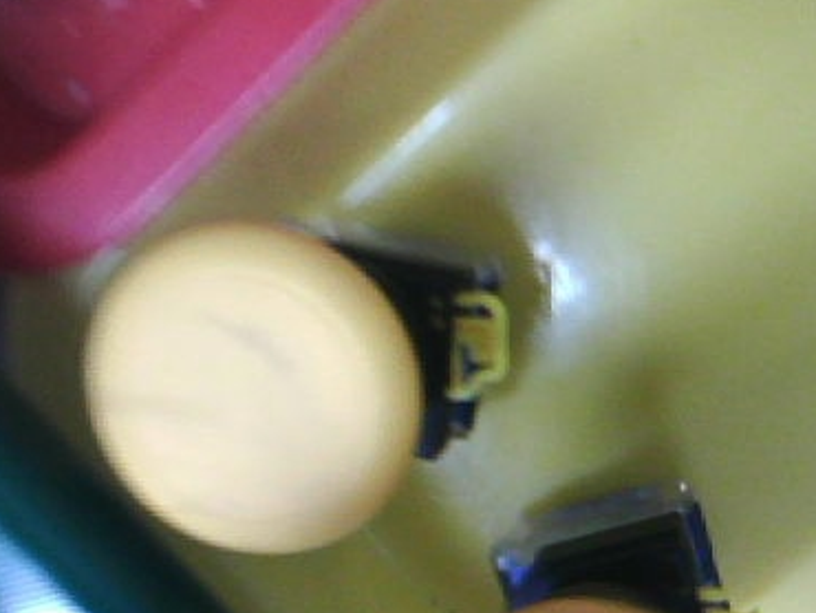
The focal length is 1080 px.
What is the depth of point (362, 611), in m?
0.202
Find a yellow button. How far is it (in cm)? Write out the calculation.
Location: (254, 389)
Edge pixels: (87, 386), (420, 386)
Size in pixels = 420 − 87 = 333 px
Actual size ≈ 4.0 cm
Depth = focal length × actual size / size in pixels = 1080 × 4.0 / 333 = 13.0 cm
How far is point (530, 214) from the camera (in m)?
0.192
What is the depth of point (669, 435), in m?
0.198
